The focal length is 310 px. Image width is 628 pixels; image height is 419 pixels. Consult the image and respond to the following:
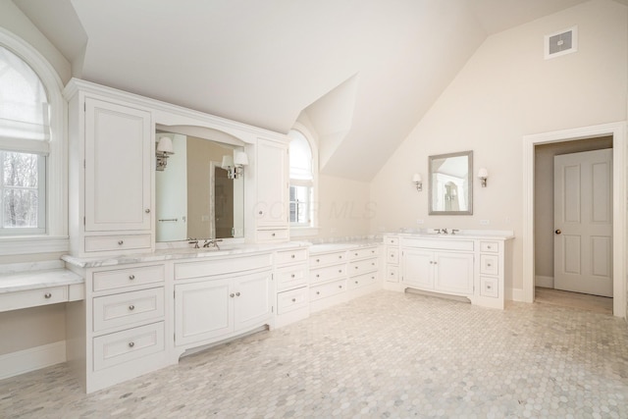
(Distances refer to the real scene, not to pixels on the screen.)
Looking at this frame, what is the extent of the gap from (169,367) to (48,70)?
258 cm

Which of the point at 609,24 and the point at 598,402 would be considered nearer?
the point at 598,402

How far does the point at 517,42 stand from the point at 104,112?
16.9ft

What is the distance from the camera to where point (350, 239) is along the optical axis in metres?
5.41

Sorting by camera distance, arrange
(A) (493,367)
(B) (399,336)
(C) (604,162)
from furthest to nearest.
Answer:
(C) (604,162)
(B) (399,336)
(A) (493,367)

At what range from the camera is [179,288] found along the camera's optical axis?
8.48 ft

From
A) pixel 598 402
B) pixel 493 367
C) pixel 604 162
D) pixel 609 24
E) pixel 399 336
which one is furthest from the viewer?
pixel 604 162

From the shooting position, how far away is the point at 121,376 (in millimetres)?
2275

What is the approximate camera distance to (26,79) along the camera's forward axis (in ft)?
8.19

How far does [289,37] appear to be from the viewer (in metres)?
2.89

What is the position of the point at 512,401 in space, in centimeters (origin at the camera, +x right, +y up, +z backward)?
(128, -124, -202)

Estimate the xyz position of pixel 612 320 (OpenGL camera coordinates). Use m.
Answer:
(3.36, -1.25, -3.54)

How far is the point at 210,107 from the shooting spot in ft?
10.5

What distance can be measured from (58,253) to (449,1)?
4663mm

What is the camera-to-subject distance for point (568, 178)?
191 inches

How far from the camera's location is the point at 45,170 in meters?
2.58

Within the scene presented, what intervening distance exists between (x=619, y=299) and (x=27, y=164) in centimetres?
614

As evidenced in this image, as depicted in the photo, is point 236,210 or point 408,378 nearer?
point 408,378

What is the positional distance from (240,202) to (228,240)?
0.46 meters

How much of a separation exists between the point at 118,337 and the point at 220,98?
89.1 inches

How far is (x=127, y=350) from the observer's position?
2311 mm

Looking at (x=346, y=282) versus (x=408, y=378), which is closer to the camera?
(x=408, y=378)

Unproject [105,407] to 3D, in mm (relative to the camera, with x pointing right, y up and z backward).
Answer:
(-1314, -1249, -1983)
